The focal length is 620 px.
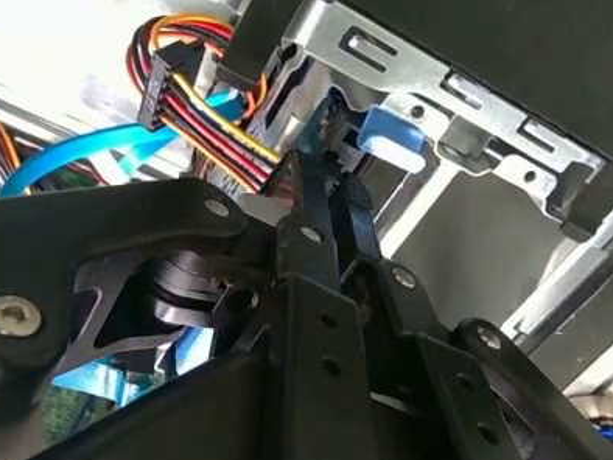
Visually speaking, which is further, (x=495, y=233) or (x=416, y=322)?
(x=495, y=233)

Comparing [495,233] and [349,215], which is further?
[495,233]

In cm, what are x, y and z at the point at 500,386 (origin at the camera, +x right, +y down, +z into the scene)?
(3.4, 2.8, 11.2)

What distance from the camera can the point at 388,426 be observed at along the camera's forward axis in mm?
88

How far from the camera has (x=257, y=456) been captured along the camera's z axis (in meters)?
0.072

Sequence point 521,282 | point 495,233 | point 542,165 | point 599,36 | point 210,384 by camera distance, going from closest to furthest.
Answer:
point 210,384 → point 599,36 → point 542,165 → point 521,282 → point 495,233

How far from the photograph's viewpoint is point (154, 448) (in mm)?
66

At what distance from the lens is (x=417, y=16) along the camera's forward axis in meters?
0.121

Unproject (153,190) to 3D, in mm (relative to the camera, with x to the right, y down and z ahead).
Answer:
(-26, -7, 104)

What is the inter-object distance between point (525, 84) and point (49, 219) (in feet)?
0.319

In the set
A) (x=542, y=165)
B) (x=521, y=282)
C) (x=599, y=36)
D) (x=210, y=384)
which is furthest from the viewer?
(x=521, y=282)

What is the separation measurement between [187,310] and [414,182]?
79 millimetres

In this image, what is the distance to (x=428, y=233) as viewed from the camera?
0.274m

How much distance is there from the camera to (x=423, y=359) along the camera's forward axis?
98 millimetres

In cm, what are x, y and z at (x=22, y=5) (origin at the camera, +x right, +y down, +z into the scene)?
(-12.9, -10.2, 27.3)

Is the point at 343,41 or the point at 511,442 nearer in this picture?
the point at 511,442

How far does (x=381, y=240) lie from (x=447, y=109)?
4.1cm

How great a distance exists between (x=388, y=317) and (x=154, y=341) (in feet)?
0.138

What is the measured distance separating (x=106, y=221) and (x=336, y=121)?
80mm

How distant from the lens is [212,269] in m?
0.106

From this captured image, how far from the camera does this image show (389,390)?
0.347 ft

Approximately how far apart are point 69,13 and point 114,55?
27mm

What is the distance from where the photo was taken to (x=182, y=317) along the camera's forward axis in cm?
10.7
